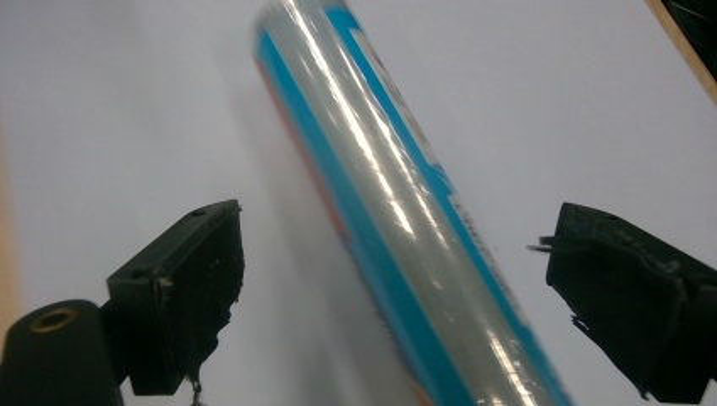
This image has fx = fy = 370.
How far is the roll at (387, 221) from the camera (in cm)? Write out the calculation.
Actual span ≈ 5.3 cm
Edges: (346, 244), (451, 186)
Span in pixels = sqrt((451 - 346)^2 + (244 - 186)^2) = 120 px
Distance from the camera = focal length * actual span / span in pixels = 370 * 5.3 / 120 = 16.3 cm
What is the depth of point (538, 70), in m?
0.28
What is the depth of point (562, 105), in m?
0.28
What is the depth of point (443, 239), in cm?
14.9
